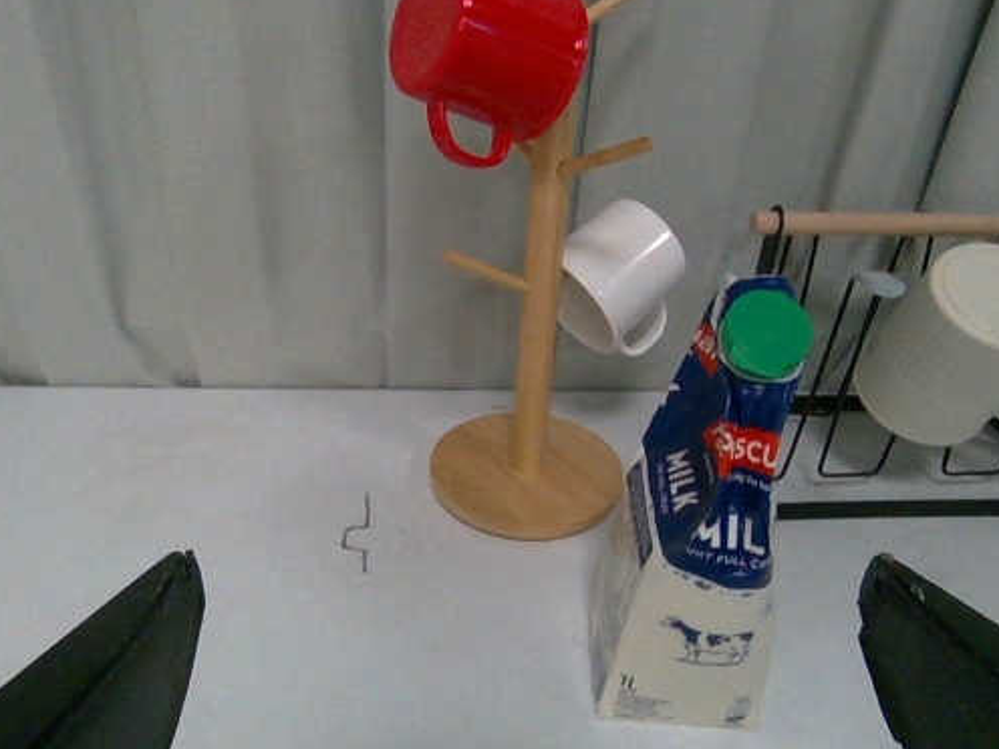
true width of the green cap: 3.0 cm
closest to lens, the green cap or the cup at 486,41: the green cap
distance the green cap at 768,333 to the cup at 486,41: 17.3 cm
